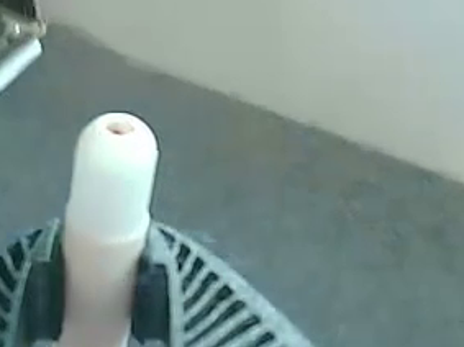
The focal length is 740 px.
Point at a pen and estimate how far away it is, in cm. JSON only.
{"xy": [110, 171], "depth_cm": 11.4}
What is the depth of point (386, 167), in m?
0.567
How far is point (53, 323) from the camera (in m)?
0.123
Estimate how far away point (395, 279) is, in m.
0.468
